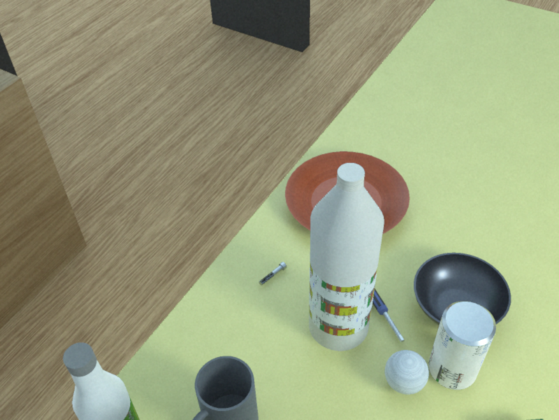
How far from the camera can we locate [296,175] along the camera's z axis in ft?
3.650

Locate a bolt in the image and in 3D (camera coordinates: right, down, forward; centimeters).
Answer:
(273,273), at (-0.9, 9.9, 98.3)

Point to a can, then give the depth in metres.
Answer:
[461, 344], 0.769 metres

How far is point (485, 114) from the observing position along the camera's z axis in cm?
124.6

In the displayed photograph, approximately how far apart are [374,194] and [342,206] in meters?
0.399

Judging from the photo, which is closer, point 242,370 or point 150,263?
point 242,370

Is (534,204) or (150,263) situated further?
(150,263)

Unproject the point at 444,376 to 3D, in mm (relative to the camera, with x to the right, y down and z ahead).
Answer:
(219, 222, 837)

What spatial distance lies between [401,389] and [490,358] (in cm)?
15.3

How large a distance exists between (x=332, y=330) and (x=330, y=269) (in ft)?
0.432

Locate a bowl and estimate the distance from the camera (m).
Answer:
(460,284), 0.965 m

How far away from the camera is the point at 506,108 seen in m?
1.258

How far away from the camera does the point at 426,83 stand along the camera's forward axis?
1.319 m

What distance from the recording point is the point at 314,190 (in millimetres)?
1109

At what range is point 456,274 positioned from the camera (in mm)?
968

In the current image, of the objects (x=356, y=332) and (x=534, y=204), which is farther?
(x=534, y=204)

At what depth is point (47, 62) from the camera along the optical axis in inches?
103.79

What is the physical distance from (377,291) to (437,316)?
3.82 inches

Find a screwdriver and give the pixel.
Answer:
(383, 311)

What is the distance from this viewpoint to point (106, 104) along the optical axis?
2.433 meters

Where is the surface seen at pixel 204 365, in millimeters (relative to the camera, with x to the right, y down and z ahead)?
(-92, 191, 774)
